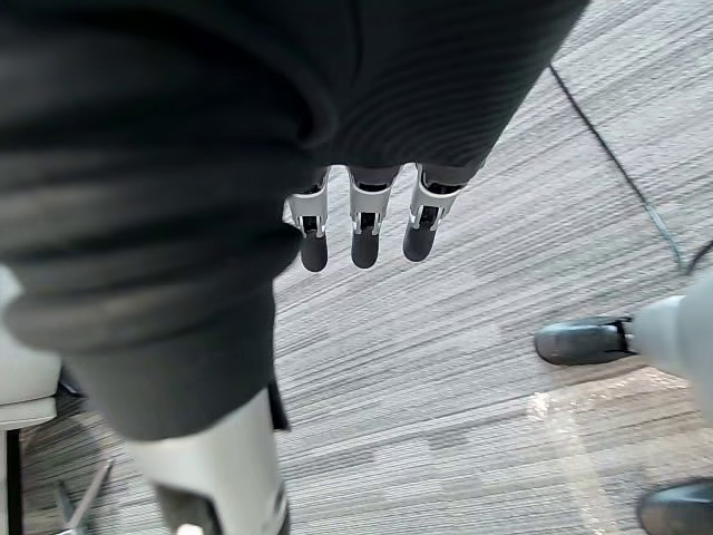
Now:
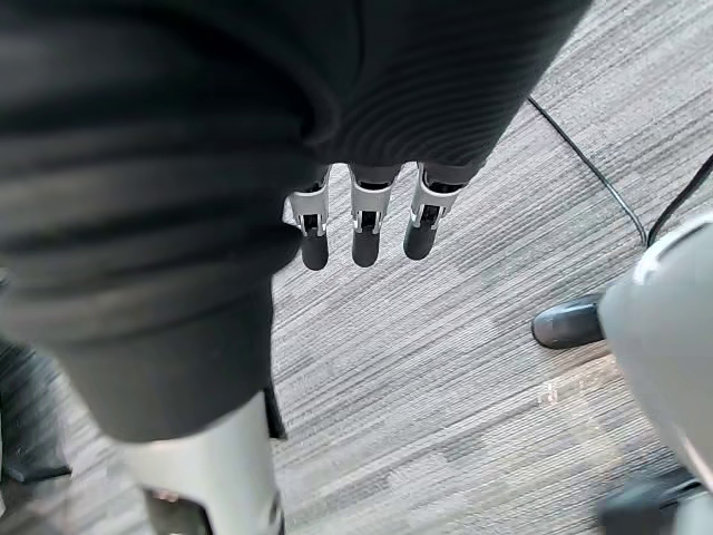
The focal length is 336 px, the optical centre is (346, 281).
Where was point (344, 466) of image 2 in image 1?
[338, 434]
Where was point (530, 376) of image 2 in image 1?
[525, 386]
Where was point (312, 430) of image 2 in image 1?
[316, 398]
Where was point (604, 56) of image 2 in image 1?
[666, 77]
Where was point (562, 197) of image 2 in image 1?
[593, 217]
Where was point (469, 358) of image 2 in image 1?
[470, 359]
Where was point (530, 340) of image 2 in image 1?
[532, 352]
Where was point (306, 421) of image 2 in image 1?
[312, 389]
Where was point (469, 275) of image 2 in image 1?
[485, 280]
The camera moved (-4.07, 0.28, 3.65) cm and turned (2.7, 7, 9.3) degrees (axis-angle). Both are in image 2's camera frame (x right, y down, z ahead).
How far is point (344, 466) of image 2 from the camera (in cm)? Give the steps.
Same point in image 1: (338, 434)
Lens distortion: small
With the camera's turn undone = (338, 434) rotated by (-2.7, -7, -9.3) degrees = (323, 457)
Shift in x = 323 - 344 = -21 px
Pixels from centre = 323 - 346 = -23 px
Depth = (focal length * move right - pixels from centre * move ahead) / shift = (336 * (-4.07) - (-23) * 3.65) / (-21) = (-1367.52 - (-83.95)) / (-21) = -1283.57 / (-21) = 61.1 cm
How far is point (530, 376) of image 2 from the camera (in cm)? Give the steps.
Same point in image 1: (525, 386)
Lens distortion: small
With the camera's turn undone = (525, 386) rotated by (-2.7, -7, -9.3) degrees = (492, 371)
Shift in x = 492 - 530 = -38 px
Pixels from centre = 492 - 346 = 146 px
Depth = (focal length * move right - pixels from centre * move ahead) / shift = (336 * (-4.07) - 146 * 3.65) / (-38) = (-1367.52 - 532.9) / (-38) = -1900.42 / (-38) = 50.0 cm
